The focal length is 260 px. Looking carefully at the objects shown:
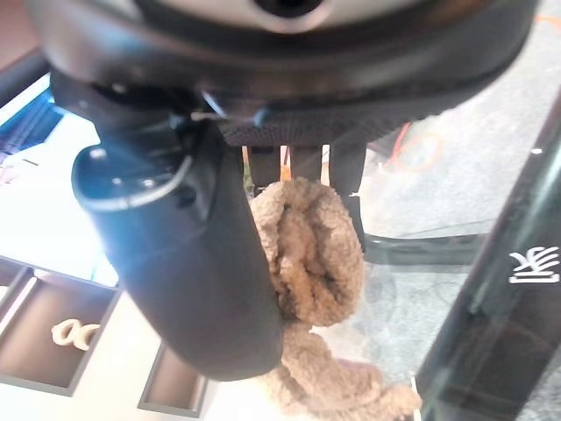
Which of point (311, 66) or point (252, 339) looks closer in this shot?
point (311, 66)

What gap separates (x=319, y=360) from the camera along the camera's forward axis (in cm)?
9.7

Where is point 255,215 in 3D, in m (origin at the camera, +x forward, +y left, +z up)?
(0.093, 0.009, 0.001)

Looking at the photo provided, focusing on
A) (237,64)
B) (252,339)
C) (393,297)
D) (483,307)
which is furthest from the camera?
(393,297)

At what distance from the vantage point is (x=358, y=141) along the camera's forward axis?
0.081 m

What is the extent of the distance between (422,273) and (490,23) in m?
0.719

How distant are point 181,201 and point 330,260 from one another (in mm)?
52

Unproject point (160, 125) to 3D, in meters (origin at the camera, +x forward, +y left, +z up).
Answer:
(0.054, 0.025, 0.019)

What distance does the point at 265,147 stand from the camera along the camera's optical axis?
0.105 metres

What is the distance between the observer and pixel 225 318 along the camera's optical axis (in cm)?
6.9

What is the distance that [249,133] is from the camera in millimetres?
73

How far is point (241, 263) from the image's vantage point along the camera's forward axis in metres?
0.066

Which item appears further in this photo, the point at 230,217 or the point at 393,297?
the point at 393,297

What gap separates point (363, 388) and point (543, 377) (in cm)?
12.3

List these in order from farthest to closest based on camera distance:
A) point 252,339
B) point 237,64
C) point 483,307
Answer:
1. point 483,307
2. point 252,339
3. point 237,64

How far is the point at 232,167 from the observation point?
0.064m

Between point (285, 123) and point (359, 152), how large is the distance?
0.171ft

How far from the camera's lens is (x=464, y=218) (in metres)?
0.638

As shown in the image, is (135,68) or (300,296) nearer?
(135,68)

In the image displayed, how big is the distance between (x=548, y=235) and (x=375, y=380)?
0.142 m

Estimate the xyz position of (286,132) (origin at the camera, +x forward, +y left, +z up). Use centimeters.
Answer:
(7.2, -0.1, 2.4)

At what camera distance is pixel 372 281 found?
2.673 ft

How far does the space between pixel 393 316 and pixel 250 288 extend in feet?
2.418
